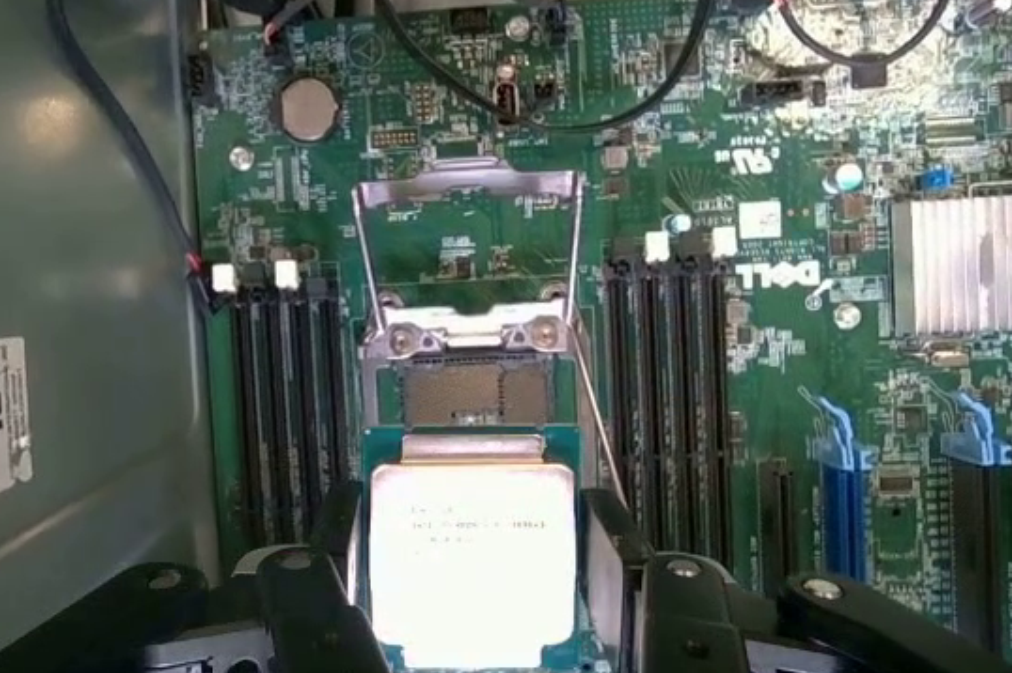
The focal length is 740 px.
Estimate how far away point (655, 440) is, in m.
0.242
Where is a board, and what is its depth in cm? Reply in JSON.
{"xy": [700, 123], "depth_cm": 24.0}
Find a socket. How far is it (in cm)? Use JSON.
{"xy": [465, 391], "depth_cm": 24.4}
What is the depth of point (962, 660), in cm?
8.2
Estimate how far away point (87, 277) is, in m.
0.185
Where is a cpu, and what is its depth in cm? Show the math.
Location: (473, 555)
Endpoints: (472, 433), (472, 670)
Size in pixels = 670 - 433 = 237 px
Real size ~ 4.4 cm
Distance from the camera = focal length * real size / size in pixels = 740 * 4.4 / 237 = 13.7 cm
